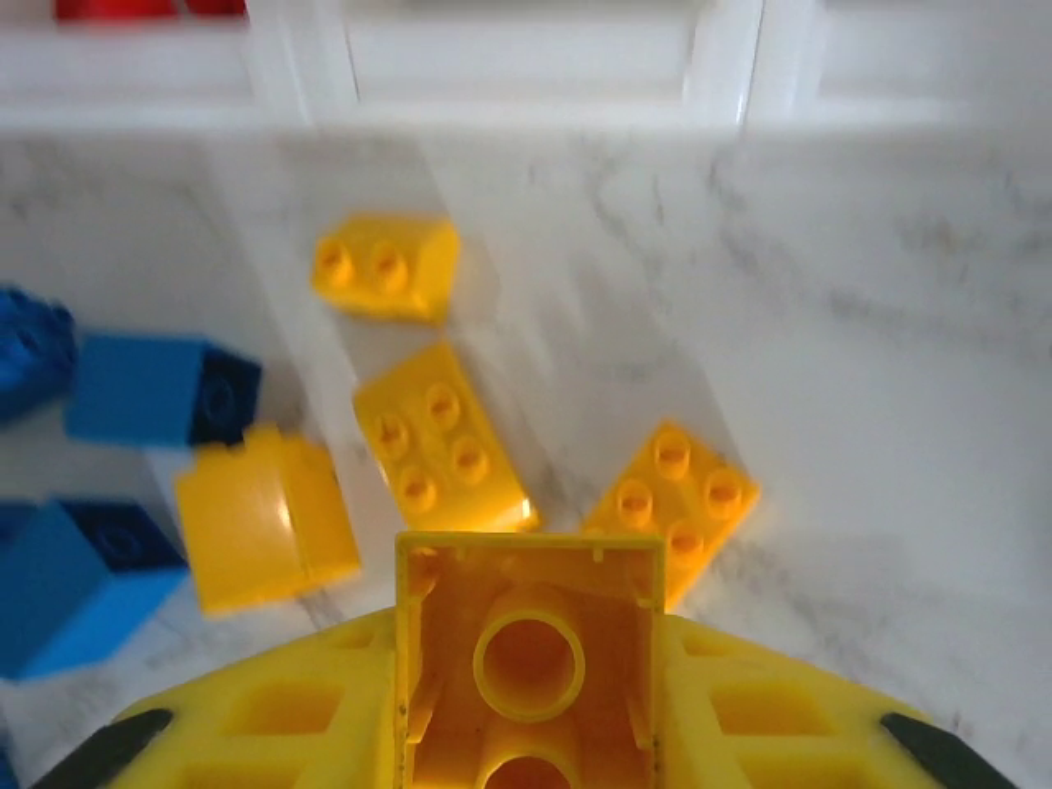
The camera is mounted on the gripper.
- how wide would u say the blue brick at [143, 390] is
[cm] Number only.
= 3.0
